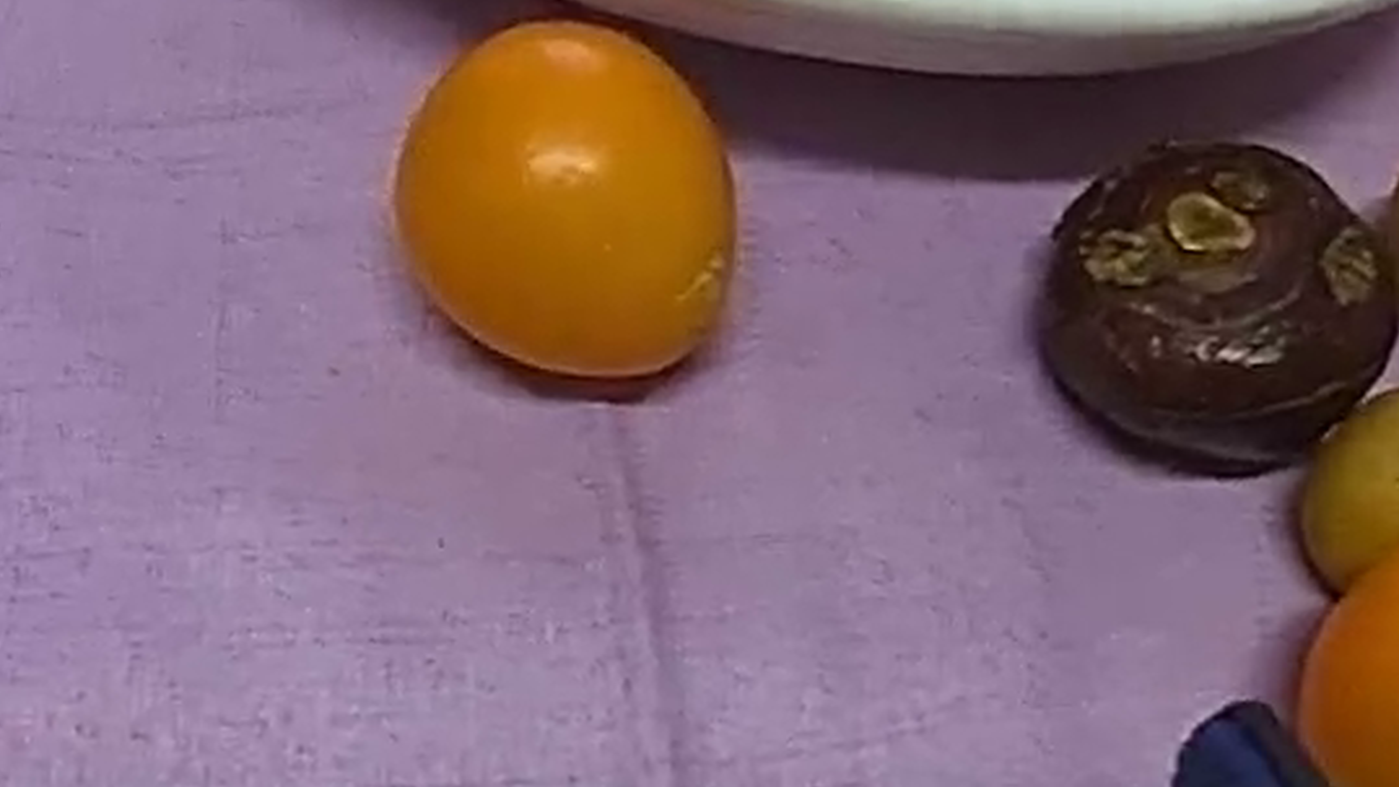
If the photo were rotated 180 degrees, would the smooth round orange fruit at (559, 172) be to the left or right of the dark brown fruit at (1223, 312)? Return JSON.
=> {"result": "right"}
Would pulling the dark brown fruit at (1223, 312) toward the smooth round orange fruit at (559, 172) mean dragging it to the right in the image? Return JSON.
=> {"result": "no"}
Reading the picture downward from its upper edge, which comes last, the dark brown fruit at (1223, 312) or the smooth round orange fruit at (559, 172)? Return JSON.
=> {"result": "the dark brown fruit"}
